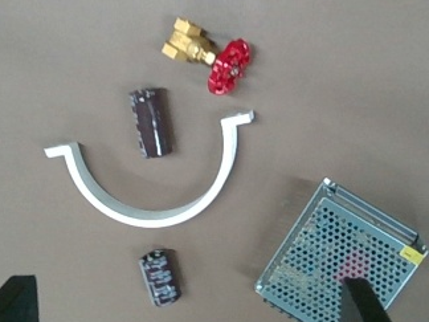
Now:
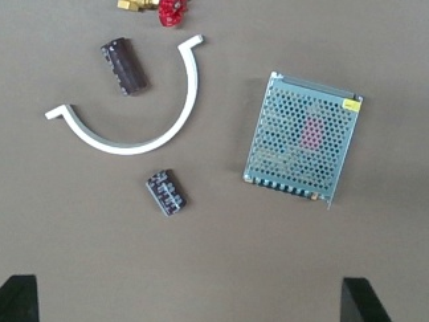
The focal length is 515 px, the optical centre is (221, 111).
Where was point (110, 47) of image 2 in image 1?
[141, 97]
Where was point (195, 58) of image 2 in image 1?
[238, 137]
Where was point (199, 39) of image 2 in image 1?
[249, 117]
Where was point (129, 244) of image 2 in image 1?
[103, 316]
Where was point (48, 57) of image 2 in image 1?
[67, 82]
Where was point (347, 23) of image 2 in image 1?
out of view
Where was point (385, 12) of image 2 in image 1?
out of view
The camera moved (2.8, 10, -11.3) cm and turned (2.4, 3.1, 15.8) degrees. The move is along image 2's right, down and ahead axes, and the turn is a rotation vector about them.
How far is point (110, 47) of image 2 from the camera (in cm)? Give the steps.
Match in image 1: (141, 97)
Lens distortion: small
Corrected for the turn = (141, 97) rotated by (-2.4, -3.1, -15.8) degrees = (115, 145)
Disparity in y = 145 - 47 = 98 px
Pixels from centre = 145 - 111 = 34 px
Depth = (focal length * move down - pixels from centre * move ahead) / disparity = (515 * 10 - 34 * (-11.3)) / 98 = (5150 - (-384.2)) / 98 = 5534.2 / 98 = 56.5 cm
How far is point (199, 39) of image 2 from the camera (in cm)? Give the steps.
Match in image 1: (249, 117)
Lens distortion: small
Corrected for the turn = (249, 117) rotated by (-2.4, -3.1, -15.8) degrees = (225, 134)
Disparity in y = 134 - 39 = 95 px
Pixels from centre = 134 - 111 = 23 px
Depth = (focal length * move down - pixels from centre * move ahead) / disparity = (515 * 10 - 23 * (-11.3)) / 95 = (5150 - (-259.9)) / 95 = 5409.9 / 95 = 56.9 cm
